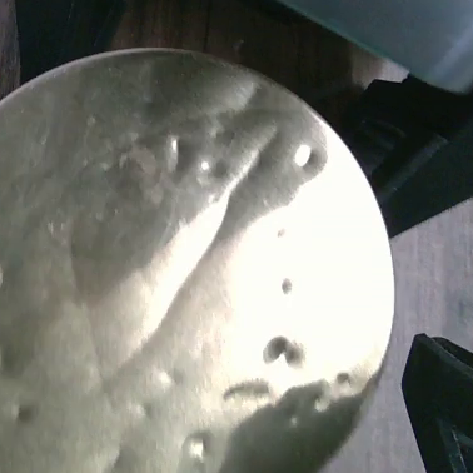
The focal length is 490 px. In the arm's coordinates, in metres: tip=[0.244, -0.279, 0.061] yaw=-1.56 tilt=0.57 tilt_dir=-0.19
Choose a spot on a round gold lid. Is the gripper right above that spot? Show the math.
Round gold lid: pixel (148, 282)
Spot straight below the gripper: (179, 370)
Gap right in the picture ≈ -0.007 m
Gap up in the picture ≈ 0.018 m
Picture right, in the arm's axes = (cos(yaw), sin(yaw)) = (cos(-1.56), sin(-1.56)) = (0.011, -1.000)
Picture up, in the arm's axes = (-sin(yaw), cos(yaw)) = (1.000, 0.011)
Move = gap right × picture right + gap up × picture up = -0.007 × (0.011, -1.000) + 0.018 × (1.000, 0.011) = (0.018, 0.007) m
New position = tip + move = (0.244, -0.279) + (0.018, 0.007) = (0.262, -0.272) m
Length of the move = √(0.018² + 0.007²) = 0.019 m
Lined up (within 0.02 m)? 0.019 < 0.02, so yes
